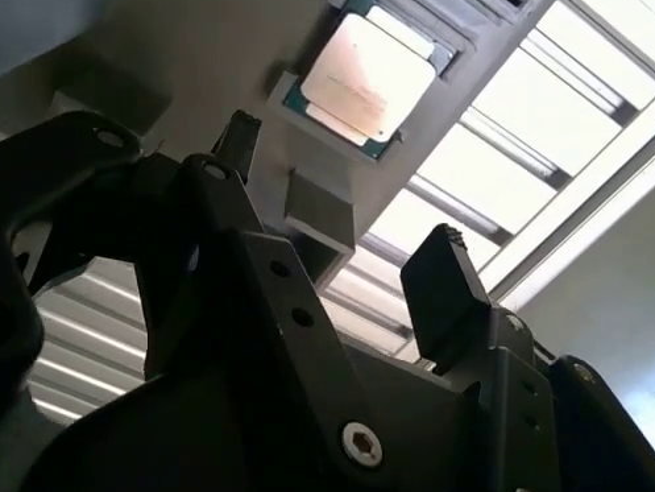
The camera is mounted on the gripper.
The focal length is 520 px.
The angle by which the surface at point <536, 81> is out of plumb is 90°.
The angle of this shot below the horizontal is 54°.
